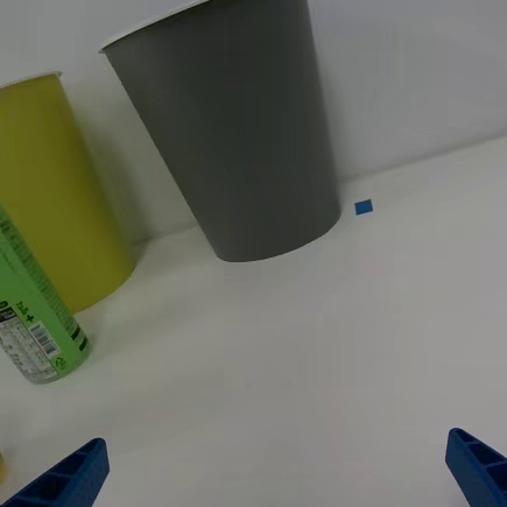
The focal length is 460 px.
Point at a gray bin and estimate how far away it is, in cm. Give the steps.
Position in the image: (236, 105)
Opposite edges: (199, 3), (292, 250)
Apparent size = √((292 - 199)² + (250 - 3)²) = 264 px
Actual size ≈ 22.7 cm
Distance from the camera = focal length · actual size / apparent size = 460 · 22.7 / 264 = 39.6 cm
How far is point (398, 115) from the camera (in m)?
0.563
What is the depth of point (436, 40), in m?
0.515
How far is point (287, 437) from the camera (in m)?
0.262
